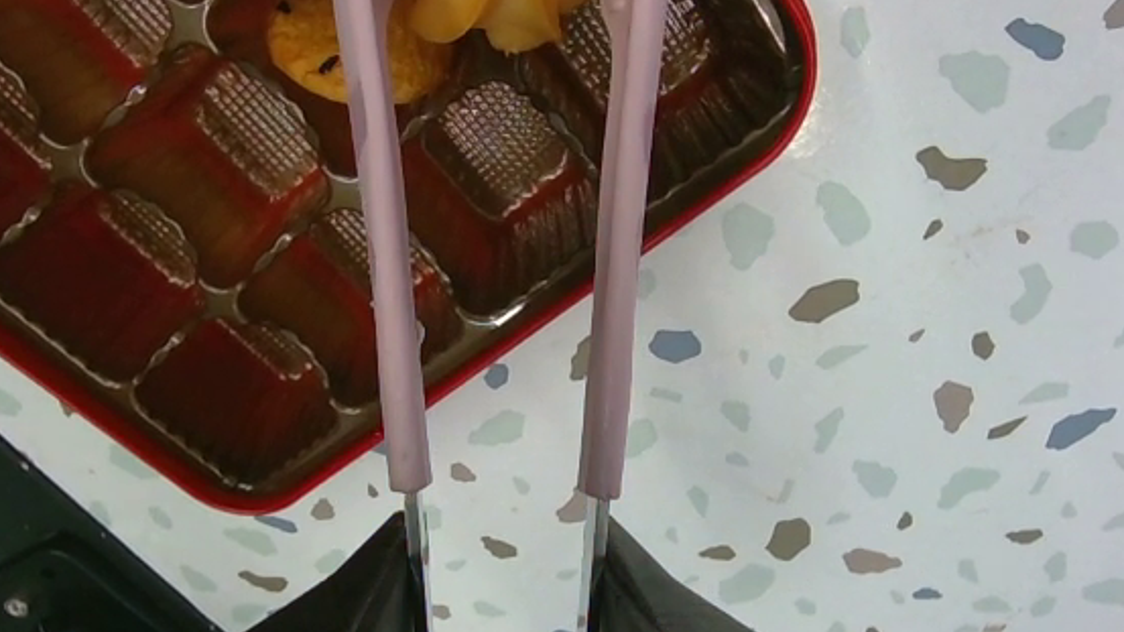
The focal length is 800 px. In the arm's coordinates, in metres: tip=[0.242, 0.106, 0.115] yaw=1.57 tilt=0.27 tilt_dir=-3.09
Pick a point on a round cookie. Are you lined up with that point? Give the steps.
Round cookie: pixel (301, 31)
Spot straight below the gripper: (515, 283)
Offset right in the image ≈ -0.044 m
Offset up in the image ≈ 0.073 m
Image right, in the arm's axes = (cos(yaw), sin(yaw)) = (cos(1.57), sin(1.57)) = (0.001, 1.000)
Image up, in the arm's axes = (-sin(yaw), cos(yaw)) = (-1.000, 0.001)
Move = offset right × image right + offset up × image up = -0.044 × (0.001, 1.000) + 0.073 × (-1.000, 0.001) = (-0.073, -0.044) m
Goal = tip + move = (0.242, 0.106) + (-0.073, -0.044) = (0.169, 0.062) m
Length of the move = √((-0.073)² + (-0.044)²) = 0.085 m
Lined up (within 0.02 m)? 0.085 ≥ 0.02, so no
